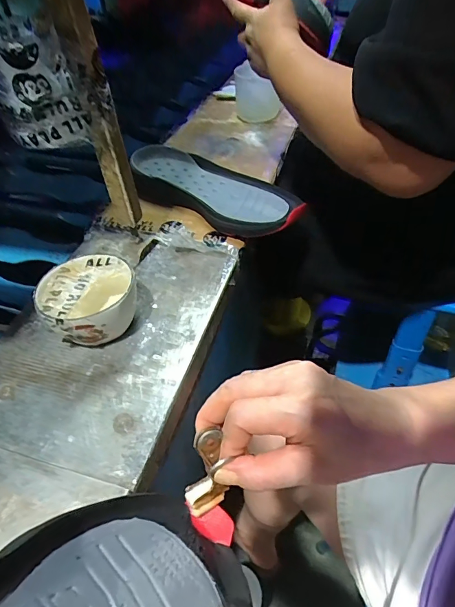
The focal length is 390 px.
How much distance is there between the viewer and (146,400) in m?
0.398

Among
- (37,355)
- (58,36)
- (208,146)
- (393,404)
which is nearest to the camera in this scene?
(393,404)

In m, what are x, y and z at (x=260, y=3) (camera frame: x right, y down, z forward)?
(0.047, -0.430, 0.563)

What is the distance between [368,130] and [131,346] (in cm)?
33.1

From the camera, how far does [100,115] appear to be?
1.403ft

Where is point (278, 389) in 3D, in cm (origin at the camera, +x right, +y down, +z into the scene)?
(3.0, 5.0, 22.8)

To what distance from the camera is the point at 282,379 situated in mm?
232

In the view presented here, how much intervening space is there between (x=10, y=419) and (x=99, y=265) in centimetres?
18.7

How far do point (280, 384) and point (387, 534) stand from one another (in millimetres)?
281

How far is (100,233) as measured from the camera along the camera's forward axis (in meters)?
0.607

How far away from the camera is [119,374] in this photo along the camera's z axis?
1.386 ft

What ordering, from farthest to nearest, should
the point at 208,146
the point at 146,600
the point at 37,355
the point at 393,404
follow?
the point at 208,146, the point at 37,355, the point at 393,404, the point at 146,600

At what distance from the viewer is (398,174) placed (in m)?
0.381

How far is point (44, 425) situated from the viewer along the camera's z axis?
0.386 m

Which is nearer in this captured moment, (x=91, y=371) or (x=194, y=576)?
(x=194, y=576)

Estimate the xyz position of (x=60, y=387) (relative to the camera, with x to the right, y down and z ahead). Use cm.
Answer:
(-17.7, 8.9, 41.7)

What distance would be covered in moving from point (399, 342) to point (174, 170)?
0.509 metres

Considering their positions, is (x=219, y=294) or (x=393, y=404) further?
(x=219, y=294)

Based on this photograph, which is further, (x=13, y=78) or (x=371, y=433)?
(x=13, y=78)

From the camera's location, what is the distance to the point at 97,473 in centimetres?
34.9

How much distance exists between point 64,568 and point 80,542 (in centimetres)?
1.9

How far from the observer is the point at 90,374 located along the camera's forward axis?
1.395ft

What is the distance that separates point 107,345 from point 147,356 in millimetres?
52
